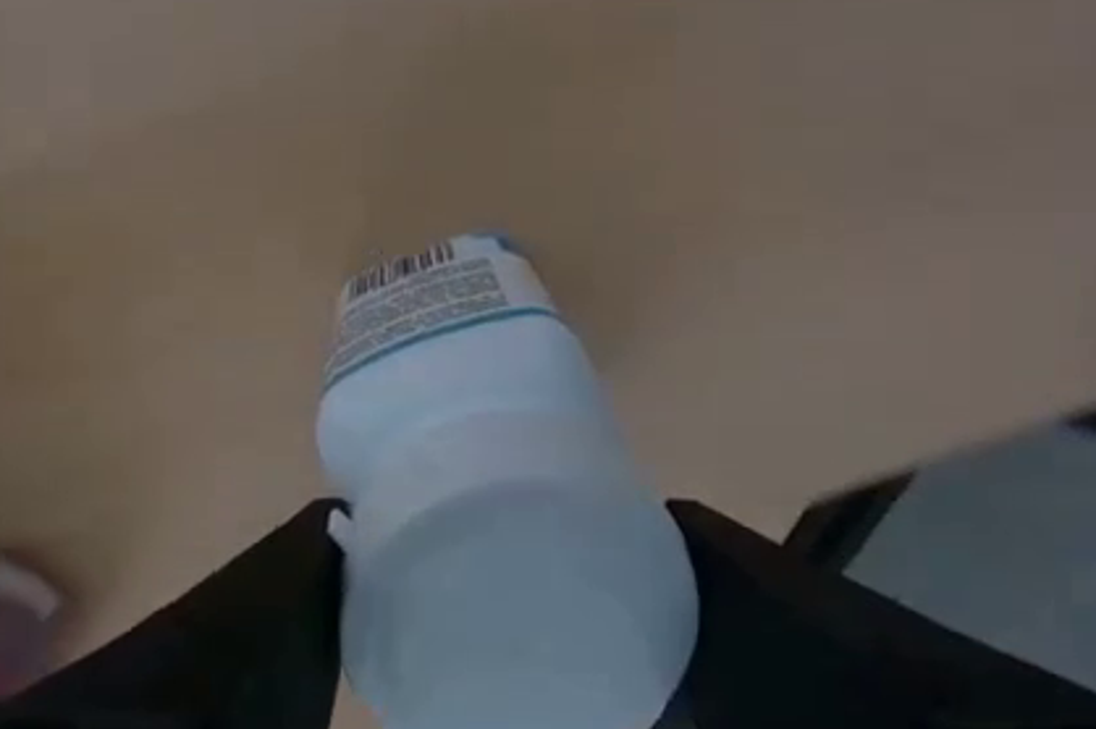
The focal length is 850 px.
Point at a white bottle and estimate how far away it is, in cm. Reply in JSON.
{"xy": [520, 601], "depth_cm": 8.5}
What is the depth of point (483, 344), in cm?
10.5
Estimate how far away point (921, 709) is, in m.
0.06
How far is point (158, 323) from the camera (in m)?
0.17
